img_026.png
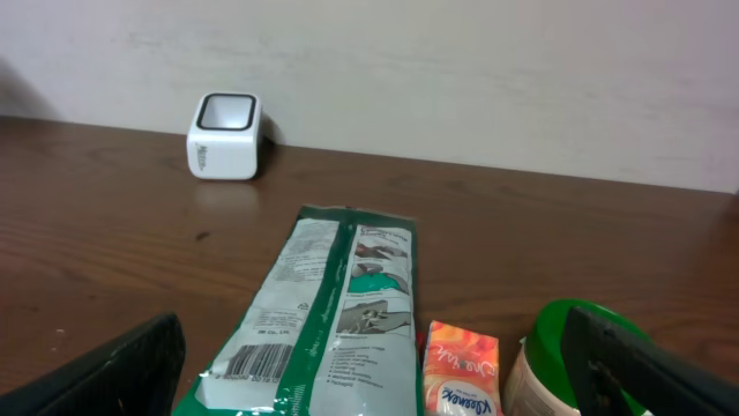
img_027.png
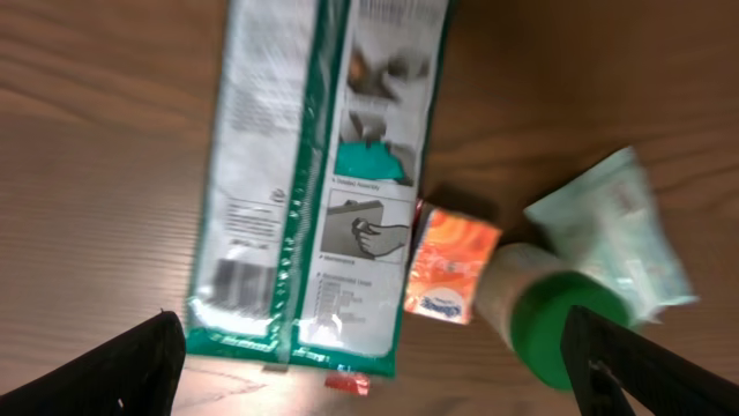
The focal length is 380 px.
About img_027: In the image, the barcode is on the left.
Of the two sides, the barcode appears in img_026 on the left.
